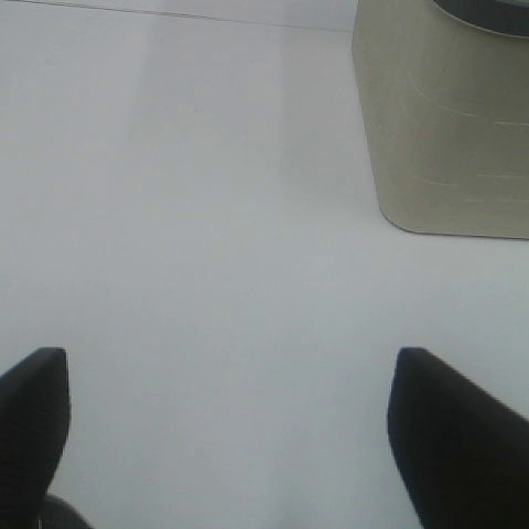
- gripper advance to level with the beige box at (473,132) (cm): 27.5
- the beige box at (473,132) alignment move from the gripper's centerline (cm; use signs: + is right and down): (17.0, -0.9)
